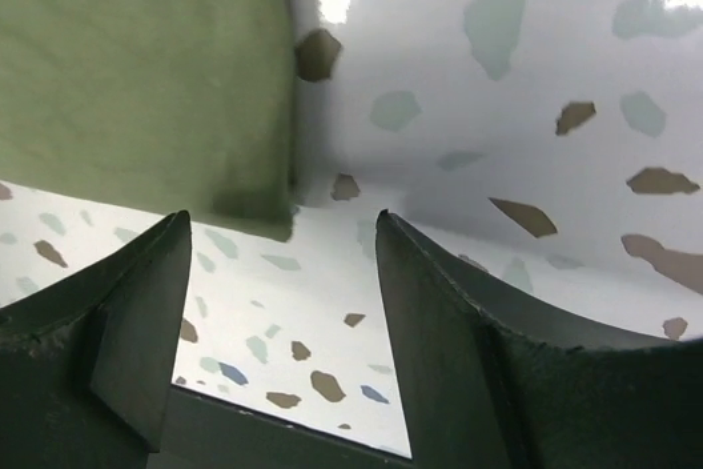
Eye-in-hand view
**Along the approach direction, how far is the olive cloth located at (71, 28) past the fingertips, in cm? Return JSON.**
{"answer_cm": 4.2}

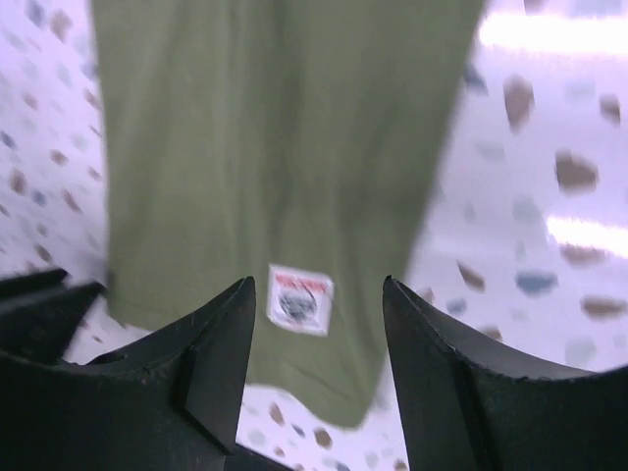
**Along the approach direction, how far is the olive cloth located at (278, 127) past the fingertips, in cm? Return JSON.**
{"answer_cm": 10.8}

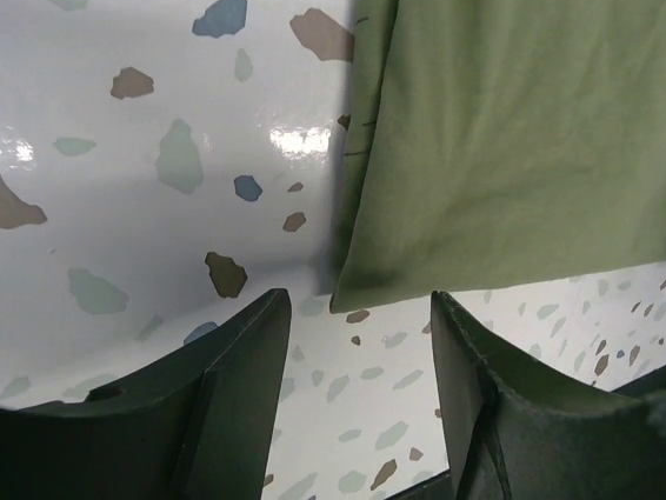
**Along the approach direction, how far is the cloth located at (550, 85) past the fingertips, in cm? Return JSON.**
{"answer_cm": 7.5}

